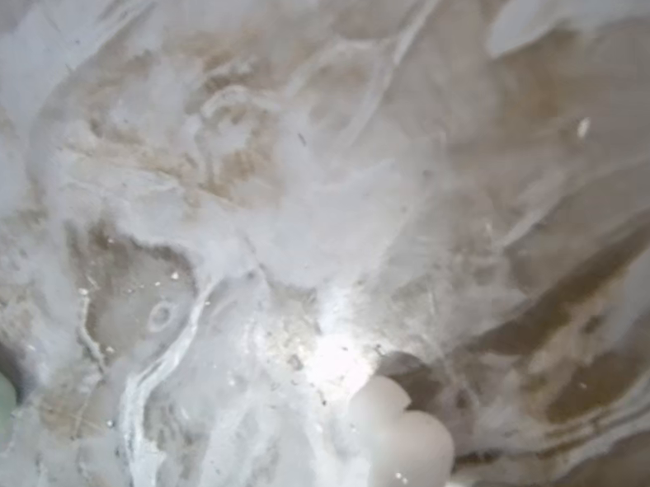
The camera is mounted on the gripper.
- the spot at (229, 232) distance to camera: 12.4 cm
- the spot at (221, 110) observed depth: 11.9 cm
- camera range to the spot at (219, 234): 12.5 cm
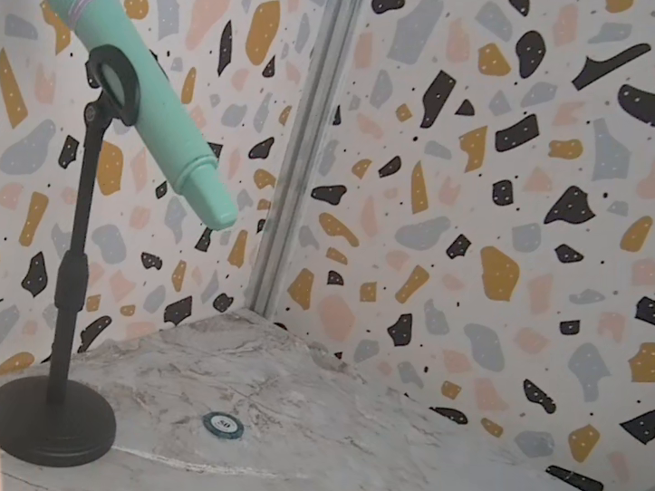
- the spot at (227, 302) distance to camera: 89.5 cm
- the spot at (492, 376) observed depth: 82.7 cm
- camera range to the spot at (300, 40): 82.5 cm
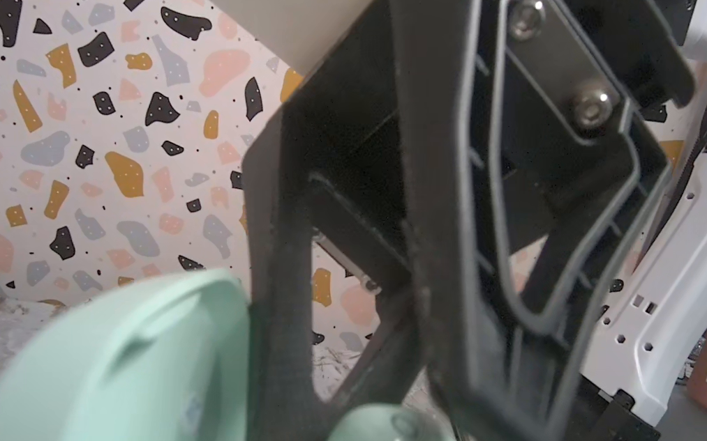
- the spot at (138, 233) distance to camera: 65.1 cm
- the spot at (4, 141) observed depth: 61.3 cm
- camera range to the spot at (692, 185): 34.7 cm
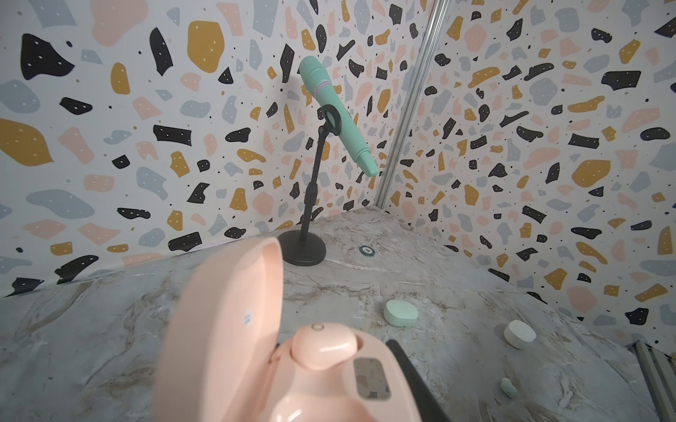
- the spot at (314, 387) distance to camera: 6.7 cm
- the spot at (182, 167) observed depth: 40.8 cm
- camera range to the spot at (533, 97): 59.9 cm
